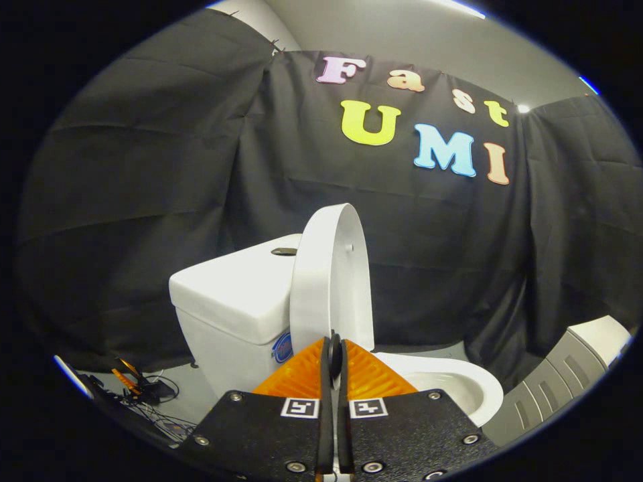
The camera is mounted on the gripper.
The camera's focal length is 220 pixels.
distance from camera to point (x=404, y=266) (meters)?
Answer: 1.022 m, roughly.
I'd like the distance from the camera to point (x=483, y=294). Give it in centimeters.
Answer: The camera is 99.2 cm from point (x=483, y=294).
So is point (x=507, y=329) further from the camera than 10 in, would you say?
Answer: yes
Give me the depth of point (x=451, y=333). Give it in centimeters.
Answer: That's 106.7 cm.
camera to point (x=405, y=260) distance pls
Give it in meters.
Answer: That's 1.016 m.
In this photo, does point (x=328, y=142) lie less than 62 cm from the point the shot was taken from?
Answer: no
